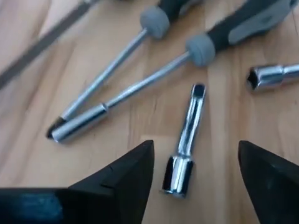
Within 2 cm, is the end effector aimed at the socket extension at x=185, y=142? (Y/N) Y
